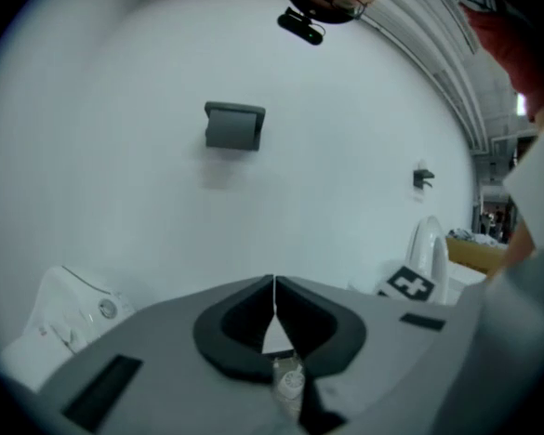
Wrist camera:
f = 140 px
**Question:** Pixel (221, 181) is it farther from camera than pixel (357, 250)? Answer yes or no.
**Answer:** No

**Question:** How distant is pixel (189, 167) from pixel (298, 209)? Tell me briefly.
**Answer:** Straight line: 41.9 cm.

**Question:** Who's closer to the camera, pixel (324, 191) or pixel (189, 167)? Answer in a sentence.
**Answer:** It looks like pixel (189, 167) is nearer.

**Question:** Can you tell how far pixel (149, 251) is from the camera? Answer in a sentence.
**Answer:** I'd say 41.3 cm.

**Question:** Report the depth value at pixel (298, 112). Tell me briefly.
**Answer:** About 47.3 cm.

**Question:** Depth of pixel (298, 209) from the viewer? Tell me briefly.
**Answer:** Depth: 52.2 cm.

